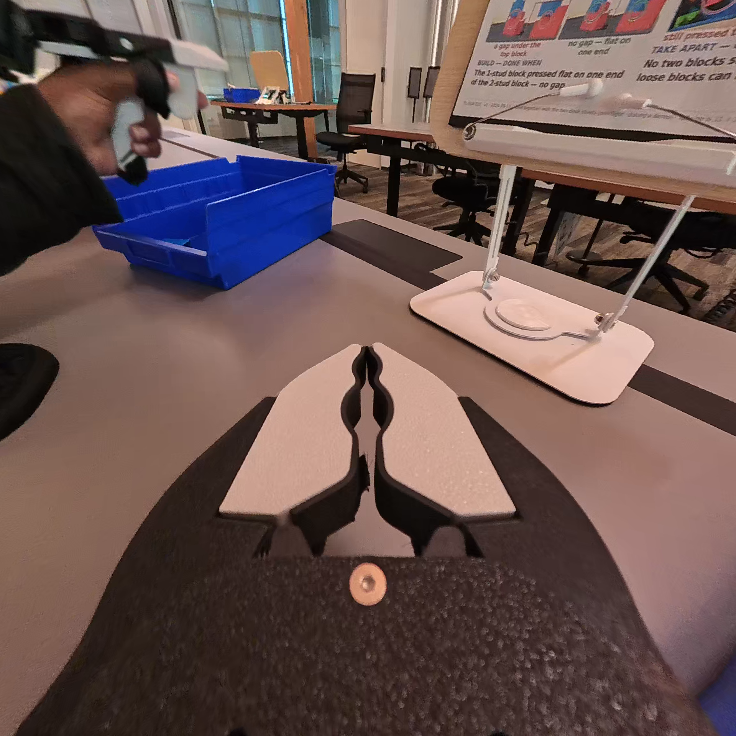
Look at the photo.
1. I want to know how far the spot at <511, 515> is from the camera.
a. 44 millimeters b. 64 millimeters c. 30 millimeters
b
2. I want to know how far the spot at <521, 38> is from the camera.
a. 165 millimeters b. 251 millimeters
b
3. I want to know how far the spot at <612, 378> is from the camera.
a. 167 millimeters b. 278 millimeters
b
